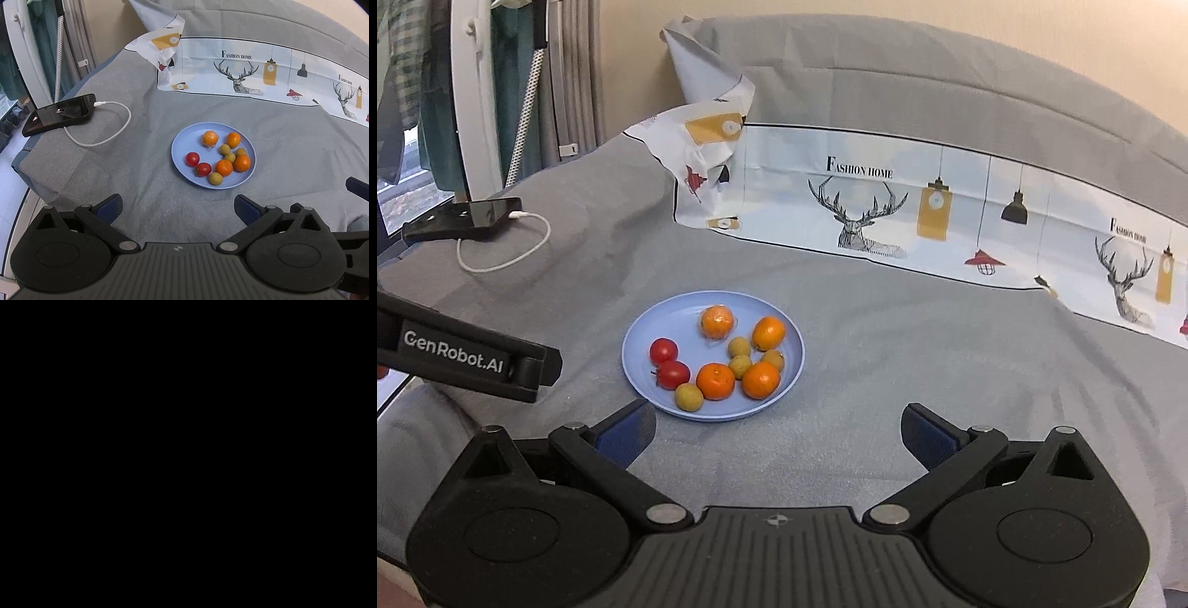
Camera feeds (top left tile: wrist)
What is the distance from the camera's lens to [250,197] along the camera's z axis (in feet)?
1.073

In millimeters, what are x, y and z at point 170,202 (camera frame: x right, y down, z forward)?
(-20, 95, 329)

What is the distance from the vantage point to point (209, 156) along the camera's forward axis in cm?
39.6

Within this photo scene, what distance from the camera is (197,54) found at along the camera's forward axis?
0.606m

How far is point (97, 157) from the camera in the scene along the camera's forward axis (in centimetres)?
25.3

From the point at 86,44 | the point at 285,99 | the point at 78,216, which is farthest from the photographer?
the point at 86,44

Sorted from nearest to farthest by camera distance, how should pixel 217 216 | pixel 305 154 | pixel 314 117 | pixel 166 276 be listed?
pixel 166 276
pixel 217 216
pixel 305 154
pixel 314 117

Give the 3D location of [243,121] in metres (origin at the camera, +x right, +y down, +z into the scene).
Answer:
(0.190, -0.100, 0.488)

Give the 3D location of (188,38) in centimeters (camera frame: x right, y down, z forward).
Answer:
(3.3, -45.6, 56.0)

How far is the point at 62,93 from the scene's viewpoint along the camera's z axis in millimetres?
665

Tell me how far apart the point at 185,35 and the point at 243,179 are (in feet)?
1.870

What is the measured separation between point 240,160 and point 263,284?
1.103ft

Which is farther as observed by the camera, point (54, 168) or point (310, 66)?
point (310, 66)

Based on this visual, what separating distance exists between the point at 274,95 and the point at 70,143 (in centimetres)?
68.8

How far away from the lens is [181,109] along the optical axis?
52.0 cm

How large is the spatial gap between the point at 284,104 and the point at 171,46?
486 mm

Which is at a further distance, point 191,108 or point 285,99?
point 285,99

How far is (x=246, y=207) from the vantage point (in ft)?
0.383

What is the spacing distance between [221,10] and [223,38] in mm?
124

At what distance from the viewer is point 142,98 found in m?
0.400

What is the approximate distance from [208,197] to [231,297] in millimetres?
303

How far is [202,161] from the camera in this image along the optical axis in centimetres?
38.8
